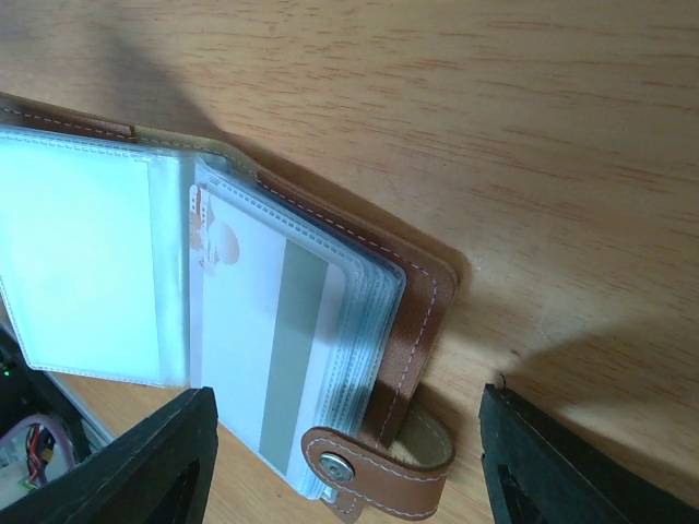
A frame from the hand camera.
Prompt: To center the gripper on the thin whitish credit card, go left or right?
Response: Left, that's it.

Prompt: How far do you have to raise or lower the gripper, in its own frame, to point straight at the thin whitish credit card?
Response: Target offset 0.5 inches up.

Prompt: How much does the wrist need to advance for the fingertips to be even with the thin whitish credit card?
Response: 1.0 inches along the approach axis.

